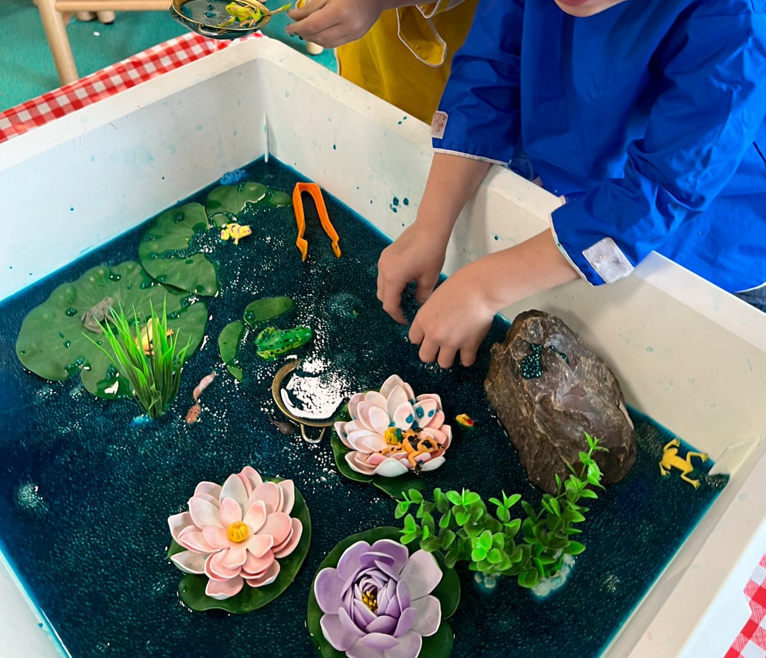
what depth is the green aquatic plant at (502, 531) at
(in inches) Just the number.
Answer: 36.0
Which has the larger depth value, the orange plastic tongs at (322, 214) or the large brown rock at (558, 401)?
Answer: orange plastic tongs
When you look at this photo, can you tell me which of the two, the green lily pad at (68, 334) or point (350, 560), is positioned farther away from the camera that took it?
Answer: green lily pad at (68, 334)
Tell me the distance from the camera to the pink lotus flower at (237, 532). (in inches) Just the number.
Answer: 36.9
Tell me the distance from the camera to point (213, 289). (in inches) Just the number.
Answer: 45.5
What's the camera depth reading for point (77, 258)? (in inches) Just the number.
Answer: 46.6
